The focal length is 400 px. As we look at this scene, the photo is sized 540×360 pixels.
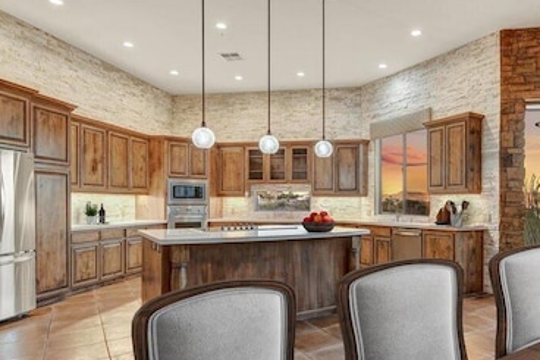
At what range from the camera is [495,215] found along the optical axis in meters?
4.71

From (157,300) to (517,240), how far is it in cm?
489

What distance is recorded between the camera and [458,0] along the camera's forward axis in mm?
4126

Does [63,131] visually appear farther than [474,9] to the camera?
Yes

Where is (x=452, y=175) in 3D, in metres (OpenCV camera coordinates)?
(2.54, -0.06, 5.16)

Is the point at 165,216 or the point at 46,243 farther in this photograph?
the point at 165,216

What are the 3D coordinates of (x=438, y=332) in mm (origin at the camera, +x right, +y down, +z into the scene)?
(617, 560, 1351)

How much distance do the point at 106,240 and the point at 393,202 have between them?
14.7 ft

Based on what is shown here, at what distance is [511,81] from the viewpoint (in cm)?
466

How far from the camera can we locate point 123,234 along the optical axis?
6.51 metres

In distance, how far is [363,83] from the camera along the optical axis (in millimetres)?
7360

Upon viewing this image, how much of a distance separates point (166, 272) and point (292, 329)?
269cm

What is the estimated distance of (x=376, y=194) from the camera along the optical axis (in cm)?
703

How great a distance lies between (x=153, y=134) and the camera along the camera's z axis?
7832mm

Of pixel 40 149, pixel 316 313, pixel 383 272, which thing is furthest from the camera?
pixel 40 149

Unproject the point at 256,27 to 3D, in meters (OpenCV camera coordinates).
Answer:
(-0.12, -1.92, 5.26)

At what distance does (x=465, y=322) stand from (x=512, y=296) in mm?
2660

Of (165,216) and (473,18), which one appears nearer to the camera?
(473,18)

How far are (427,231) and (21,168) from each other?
4.83 m

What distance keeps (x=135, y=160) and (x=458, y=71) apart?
211 inches

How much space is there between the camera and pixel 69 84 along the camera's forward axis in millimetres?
6273

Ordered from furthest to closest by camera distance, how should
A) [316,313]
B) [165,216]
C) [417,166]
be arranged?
[165,216] > [417,166] > [316,313]

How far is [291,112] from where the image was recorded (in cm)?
796
